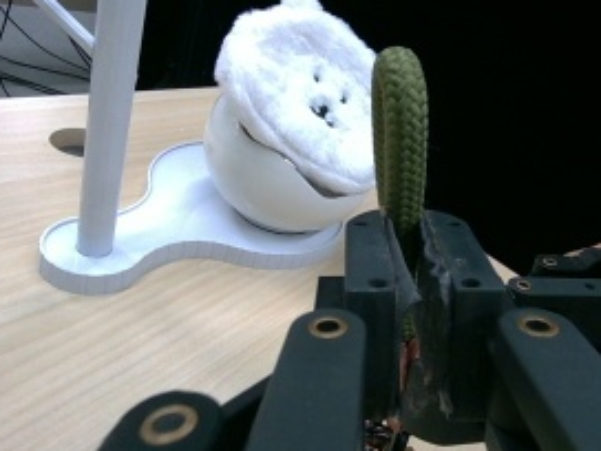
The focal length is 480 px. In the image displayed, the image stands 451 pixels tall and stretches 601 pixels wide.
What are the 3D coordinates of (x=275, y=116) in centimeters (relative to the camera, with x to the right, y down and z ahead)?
(-1.5, -7.0, 31.1)

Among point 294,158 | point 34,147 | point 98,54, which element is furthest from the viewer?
point 34,147

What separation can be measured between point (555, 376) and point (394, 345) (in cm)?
2.7

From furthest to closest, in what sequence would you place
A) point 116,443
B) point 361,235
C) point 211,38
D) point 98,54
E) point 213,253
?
point 211,38 → point 213,253 → point 98,54 → point 361,235 → point 116,443

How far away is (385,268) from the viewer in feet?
0.28

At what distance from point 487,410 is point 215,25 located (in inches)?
54.89

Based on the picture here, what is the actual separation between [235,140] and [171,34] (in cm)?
119.8

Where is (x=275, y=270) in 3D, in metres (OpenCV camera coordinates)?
(-0.018, 0.034, 0.367)

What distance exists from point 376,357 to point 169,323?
241mm

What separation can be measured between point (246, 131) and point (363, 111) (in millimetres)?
96

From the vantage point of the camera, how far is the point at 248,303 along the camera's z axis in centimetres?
33.1

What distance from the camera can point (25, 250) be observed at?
1.028ft

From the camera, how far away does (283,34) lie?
12.95 inches

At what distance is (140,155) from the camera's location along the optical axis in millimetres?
440

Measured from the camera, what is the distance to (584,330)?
148mm

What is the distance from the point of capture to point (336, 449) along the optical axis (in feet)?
0.17

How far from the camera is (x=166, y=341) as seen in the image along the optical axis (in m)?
0.29

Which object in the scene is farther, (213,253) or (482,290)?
(213,253)

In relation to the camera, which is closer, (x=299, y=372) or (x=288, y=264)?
(x=299, y=372)

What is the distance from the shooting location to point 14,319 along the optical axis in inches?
10.73

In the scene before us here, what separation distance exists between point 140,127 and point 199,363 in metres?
0.28

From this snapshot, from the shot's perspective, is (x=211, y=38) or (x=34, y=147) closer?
(x=34, y=147)

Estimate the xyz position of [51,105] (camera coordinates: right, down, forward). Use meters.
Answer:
(-0.224, -0.110, 0.467)
